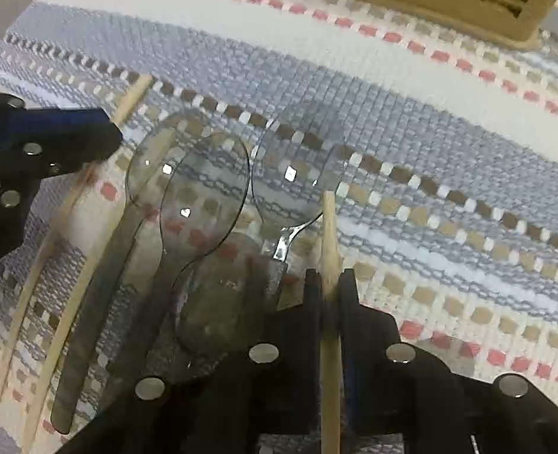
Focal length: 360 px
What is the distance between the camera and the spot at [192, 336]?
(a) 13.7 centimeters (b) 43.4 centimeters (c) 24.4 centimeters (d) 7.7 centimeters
(a)
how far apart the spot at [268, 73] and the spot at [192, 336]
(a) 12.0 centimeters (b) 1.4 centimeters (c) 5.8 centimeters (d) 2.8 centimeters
(a)
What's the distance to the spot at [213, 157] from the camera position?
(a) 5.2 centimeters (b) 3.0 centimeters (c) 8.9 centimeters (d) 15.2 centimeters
(d)
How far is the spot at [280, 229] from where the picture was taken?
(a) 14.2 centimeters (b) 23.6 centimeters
(a)
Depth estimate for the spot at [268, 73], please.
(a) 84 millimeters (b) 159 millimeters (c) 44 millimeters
(b)
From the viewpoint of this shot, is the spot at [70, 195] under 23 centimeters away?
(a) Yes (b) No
(a)
